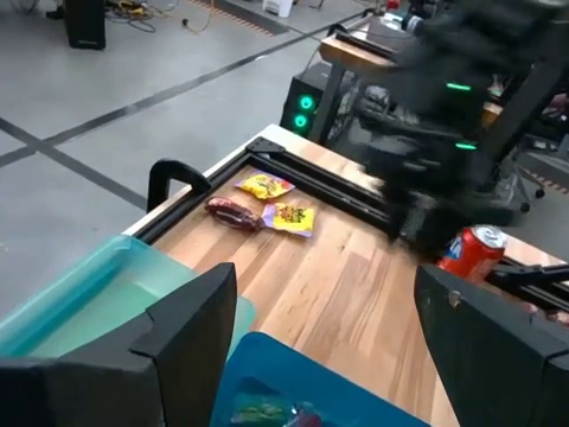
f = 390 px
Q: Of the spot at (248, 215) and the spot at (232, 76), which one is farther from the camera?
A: the spot at (232, 76)
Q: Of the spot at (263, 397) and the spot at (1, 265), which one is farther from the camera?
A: the spot at (1, 265)
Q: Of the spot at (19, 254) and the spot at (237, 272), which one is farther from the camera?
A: the spot at (19, 254)
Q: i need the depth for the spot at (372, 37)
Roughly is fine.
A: about 1.7m
